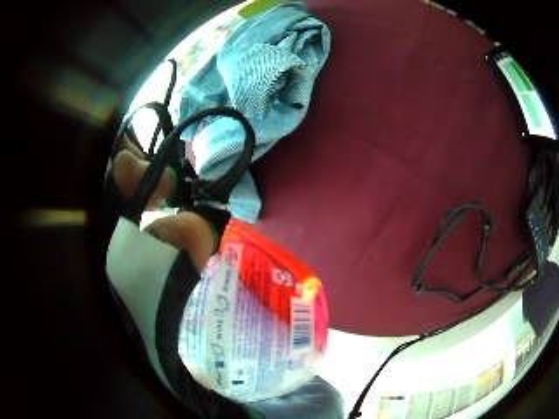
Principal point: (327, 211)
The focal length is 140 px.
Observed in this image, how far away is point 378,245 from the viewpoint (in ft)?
0.486

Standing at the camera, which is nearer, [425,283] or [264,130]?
[264,130]

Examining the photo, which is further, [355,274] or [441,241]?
[355,274]

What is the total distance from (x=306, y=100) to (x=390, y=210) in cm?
12.1

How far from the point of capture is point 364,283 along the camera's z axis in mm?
175

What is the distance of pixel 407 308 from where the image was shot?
0.153m

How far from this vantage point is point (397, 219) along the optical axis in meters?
0.129

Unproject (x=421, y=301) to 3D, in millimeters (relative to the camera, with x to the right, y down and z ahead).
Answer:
(126, 121, 139)

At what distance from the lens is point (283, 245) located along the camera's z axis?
225 millimetres

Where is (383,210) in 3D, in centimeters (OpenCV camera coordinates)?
(5.4, -0.1, 13.3)

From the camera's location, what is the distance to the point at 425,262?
112 mm

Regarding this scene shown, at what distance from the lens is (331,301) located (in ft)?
0.735

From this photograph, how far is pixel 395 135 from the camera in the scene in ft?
0.343

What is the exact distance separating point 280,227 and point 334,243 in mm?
90

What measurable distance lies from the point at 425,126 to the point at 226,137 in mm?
166

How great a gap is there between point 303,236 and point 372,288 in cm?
12.2

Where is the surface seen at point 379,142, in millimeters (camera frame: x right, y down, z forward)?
(47, -62, 114)

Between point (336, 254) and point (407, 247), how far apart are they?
0.090 m

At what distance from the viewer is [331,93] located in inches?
4.53

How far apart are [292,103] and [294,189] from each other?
104 millimetres
